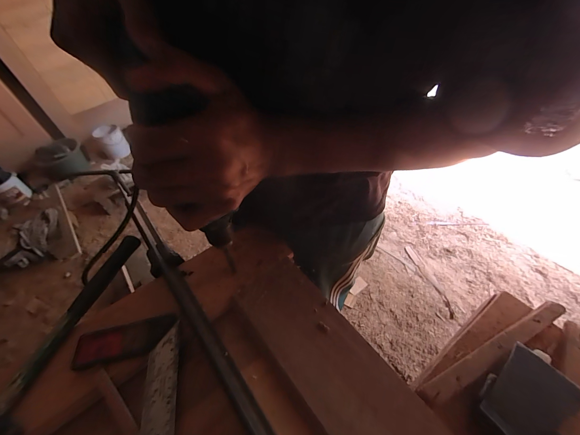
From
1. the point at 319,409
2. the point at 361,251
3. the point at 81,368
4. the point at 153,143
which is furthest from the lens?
the point at 361,251

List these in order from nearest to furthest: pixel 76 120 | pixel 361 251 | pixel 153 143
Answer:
1. pixel 153 143
2. pixel 361 251
3. pixel 76 120

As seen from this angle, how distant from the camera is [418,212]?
1.46 metres

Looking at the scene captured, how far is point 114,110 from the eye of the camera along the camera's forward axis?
1891mm

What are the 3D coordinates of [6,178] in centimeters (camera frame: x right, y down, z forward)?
(-165.0, -22.9, 159.7)

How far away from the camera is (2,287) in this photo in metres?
1.33

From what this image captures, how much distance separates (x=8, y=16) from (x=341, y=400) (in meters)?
2.20

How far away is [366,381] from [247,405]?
137mm

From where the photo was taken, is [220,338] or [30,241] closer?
[220,338]

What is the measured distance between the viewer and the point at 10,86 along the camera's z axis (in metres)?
1.62

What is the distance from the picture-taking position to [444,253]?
1.30m

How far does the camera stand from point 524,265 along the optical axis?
1.23 metres

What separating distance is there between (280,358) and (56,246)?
5.013ft

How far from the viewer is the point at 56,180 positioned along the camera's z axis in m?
1.78

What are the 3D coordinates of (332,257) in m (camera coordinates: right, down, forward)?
(0.082, 0.077, 0.527)

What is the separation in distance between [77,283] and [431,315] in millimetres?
1617

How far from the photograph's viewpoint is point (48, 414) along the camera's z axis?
303mm

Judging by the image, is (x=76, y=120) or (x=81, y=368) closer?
(x=81, y=368)

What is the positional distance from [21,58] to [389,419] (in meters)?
2.31

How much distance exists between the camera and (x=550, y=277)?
116.6cm

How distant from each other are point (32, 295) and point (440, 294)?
6.011 ft

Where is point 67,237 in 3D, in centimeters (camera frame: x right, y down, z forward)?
(-110.7, 10.1, 136.1)

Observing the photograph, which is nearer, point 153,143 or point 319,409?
point 153,143
